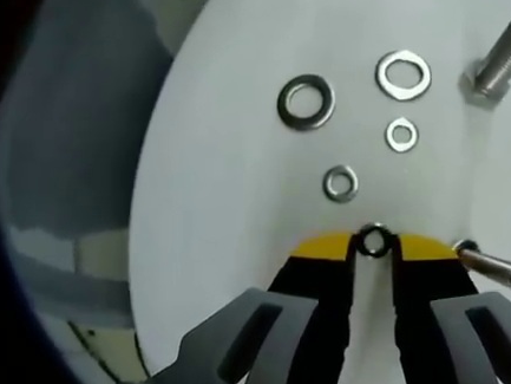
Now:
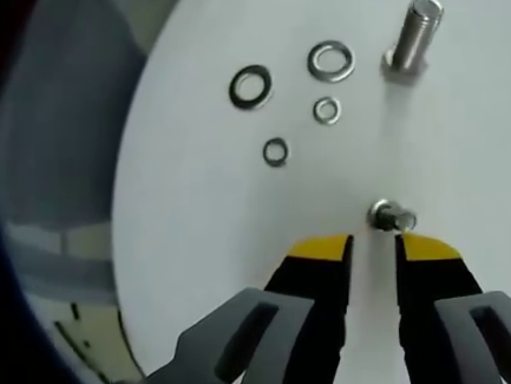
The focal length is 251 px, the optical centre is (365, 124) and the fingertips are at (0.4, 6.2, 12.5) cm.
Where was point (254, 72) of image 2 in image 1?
[309, 83]
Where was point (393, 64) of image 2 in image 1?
[475, 84]
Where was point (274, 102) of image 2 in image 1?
[334, 120]
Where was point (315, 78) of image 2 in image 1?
[384, 94]
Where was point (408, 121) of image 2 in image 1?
[487, 145]
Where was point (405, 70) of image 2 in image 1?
[488, 91]
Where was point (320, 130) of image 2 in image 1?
[393, 158]
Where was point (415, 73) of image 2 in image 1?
[499, 95]
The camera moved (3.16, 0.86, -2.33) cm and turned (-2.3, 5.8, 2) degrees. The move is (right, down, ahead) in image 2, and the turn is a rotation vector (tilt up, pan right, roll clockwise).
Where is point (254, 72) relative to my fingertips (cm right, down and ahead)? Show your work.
In image 1: (309, 83)
Lens distortion: too large to triangulate
Depth by eye ~ 17.0 cm
Right of the camera ~ -8.3 cm
Down from the camera ~ -3.9 cm
Offset = (right, down, depth) - fingertips = (-8.3, -3.9, 17.0) - (0.4, 6.2, 12.5) = (-8.7, -10.1, 4.5) cm
Would closing now pinch that exact spot? no
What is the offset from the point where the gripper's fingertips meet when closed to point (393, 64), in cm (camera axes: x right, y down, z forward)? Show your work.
In image 1: (475, 84)
Lens distortion: too large to triangulate
Depth by eye ~ 16.8 cm
Right of the camera = (x - centre x) * depth / focal length = (393 - 365) * 16.8 / 251 = 1.9 cm
Down from the camera = (y - centre y) * depth / focal length = (64 - 124) * 16.8 / 251 = -4.0 cm
Offset = (right, down, depth) - fingertips = (1.9, -4.0, 16.8) - (0.4, 6.2, 12.5) = (1.5, -10.2, 4.3) cm
Would closing now pinch that exact spot? no
